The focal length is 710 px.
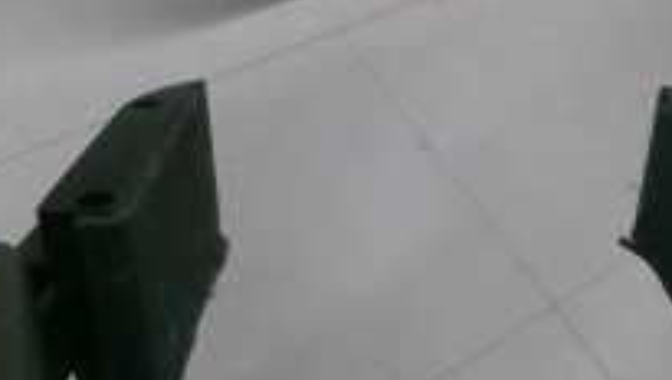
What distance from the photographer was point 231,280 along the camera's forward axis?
0.510 feet

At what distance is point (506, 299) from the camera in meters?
0.155

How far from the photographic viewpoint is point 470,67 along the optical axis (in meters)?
0.190

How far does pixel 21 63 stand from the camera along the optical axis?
184mm

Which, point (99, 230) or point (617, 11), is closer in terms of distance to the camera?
point (99, 230)

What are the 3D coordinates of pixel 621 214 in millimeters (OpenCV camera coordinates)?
(69, 6, 168)

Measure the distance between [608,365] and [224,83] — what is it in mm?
114

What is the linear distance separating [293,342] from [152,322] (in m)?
0.069

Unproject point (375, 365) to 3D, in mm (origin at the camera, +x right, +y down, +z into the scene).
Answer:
(8, 36, 147)

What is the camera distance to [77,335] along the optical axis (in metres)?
0.082

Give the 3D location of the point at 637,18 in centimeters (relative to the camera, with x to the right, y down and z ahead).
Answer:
(8.9, -5.1, 20.4)

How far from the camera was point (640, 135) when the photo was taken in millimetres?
181

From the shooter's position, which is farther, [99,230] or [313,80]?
[313,80]

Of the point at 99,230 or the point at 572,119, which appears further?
the point at 572,119

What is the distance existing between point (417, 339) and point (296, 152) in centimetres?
5.4

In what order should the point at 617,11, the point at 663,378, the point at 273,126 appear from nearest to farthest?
the point at 663,378 < the point at 273,126 < the point at 617,11

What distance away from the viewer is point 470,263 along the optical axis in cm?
16.0

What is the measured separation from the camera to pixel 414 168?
17.3 cm

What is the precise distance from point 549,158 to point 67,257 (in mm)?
128

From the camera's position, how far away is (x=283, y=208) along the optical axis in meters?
0.165

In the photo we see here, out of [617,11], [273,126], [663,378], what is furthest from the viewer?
[617,11]

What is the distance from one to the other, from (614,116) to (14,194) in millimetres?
148

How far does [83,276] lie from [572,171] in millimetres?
129
